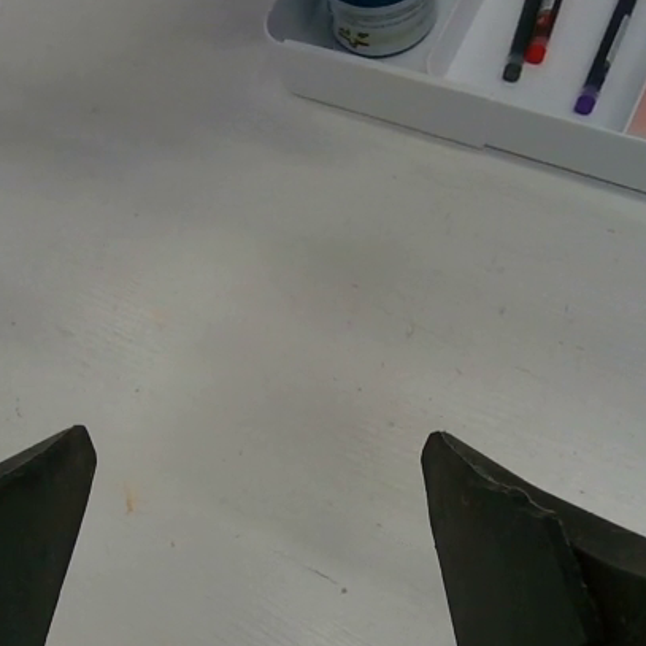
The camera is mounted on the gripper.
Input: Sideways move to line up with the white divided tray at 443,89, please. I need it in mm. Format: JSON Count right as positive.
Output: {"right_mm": 85}
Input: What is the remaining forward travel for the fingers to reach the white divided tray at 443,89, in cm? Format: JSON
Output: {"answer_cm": 22}
